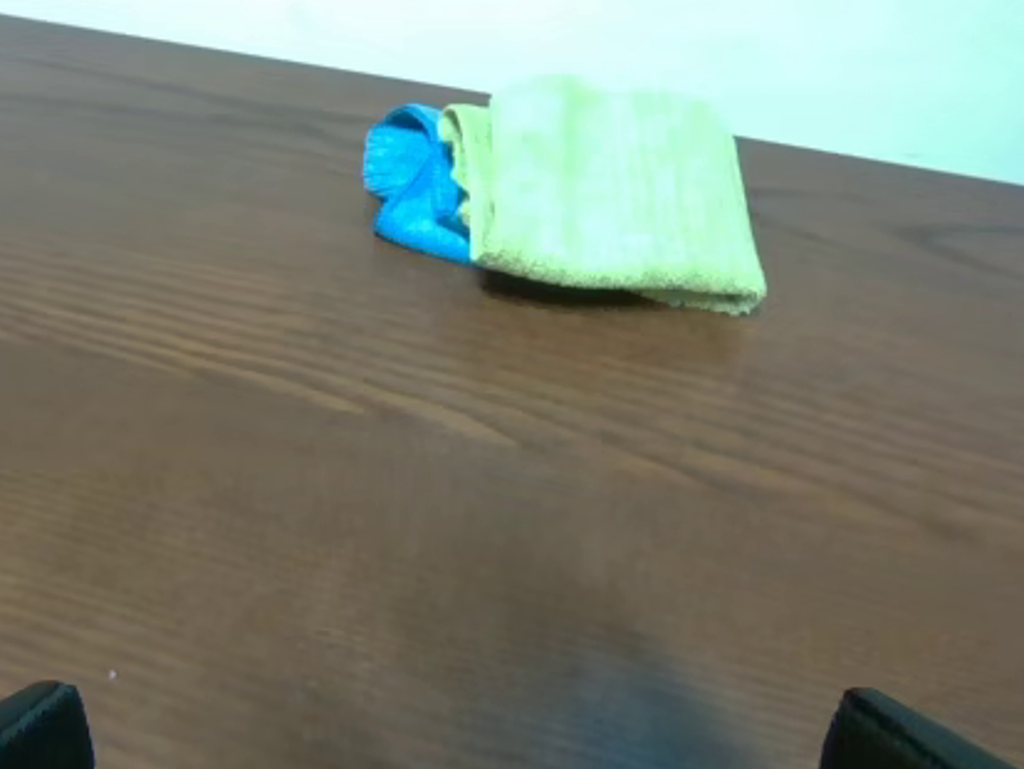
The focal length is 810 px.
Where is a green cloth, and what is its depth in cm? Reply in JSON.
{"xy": [594, 169], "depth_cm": 38.8}
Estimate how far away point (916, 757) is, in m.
0.077
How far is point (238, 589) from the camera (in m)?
0.271
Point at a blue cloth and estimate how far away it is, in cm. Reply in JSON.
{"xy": [406, 169], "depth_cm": 43.4}
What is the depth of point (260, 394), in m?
0.340
